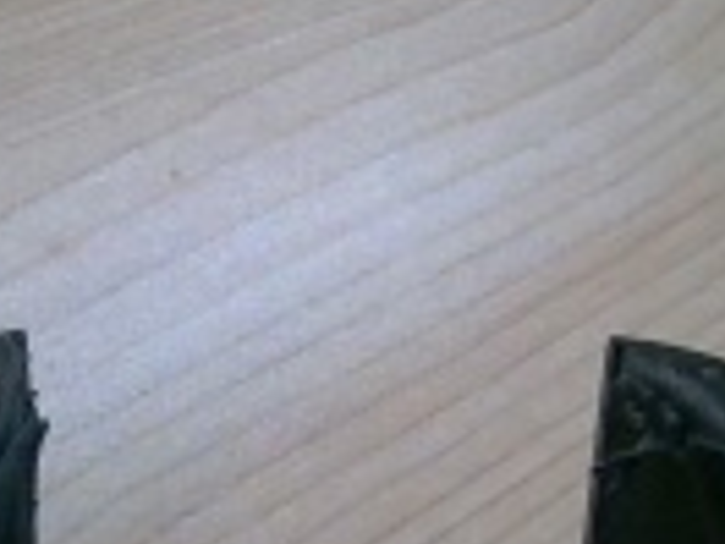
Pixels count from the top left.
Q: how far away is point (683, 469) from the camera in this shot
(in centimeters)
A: approximately 9.1 cm
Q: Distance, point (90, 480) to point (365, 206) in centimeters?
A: approximately 5.9 cm
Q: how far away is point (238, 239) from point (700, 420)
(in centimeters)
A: approximately 8.8 cm
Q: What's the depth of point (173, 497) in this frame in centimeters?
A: approximately 14.7 cm
